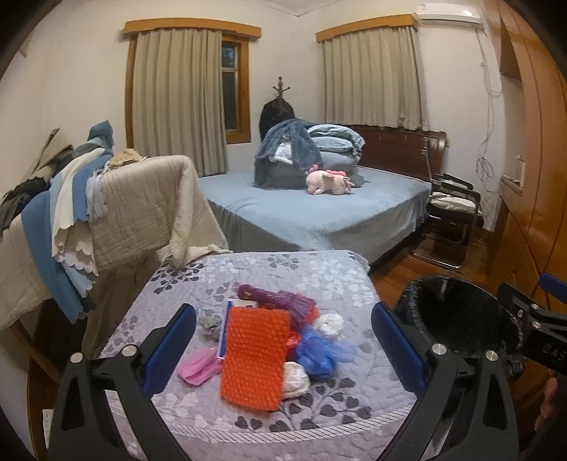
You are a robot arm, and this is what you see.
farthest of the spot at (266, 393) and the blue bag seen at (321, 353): the blue bag seen at (321, 353)
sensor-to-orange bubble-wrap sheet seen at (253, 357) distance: 26.8 centimetres
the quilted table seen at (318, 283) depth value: 50.6 centimetres
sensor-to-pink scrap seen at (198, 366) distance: 27.9 centimetres
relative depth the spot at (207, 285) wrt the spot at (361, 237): -56.4 centimetres
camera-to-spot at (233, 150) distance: 273.6 centimetres
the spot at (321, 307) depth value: 43.6 centimetres
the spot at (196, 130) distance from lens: 218.9 centimetres
